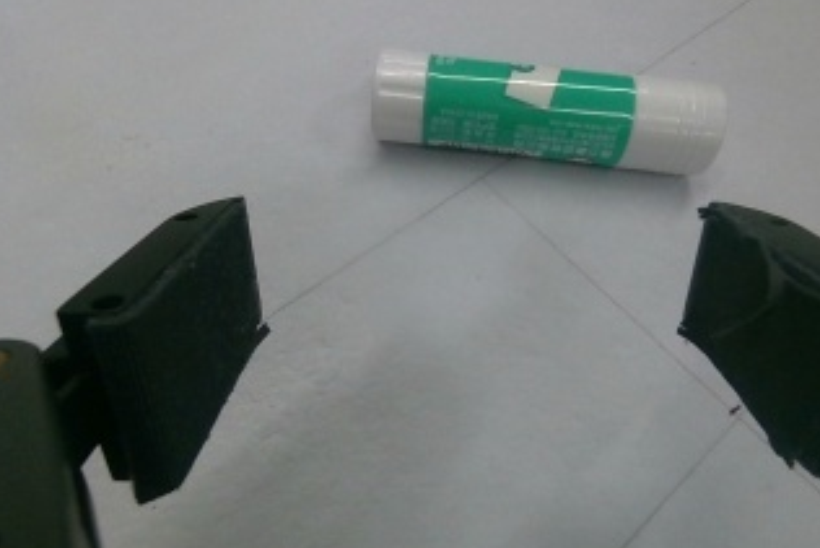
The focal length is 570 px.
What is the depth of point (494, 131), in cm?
15.4
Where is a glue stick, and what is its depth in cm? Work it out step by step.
Position in the image: (629, 123)
Edge pixels: (376, 92), (721, 132)
Apparent size = sqrt((721 - 376)^2 + (132 - 92)^2) = 347 px
Actual size: about 9.4 cm
Depth = focal length * actual size / apparent size = 570 * 9.4 / 347 = 15.4 cm
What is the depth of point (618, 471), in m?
0.127
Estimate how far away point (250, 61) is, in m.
0.183
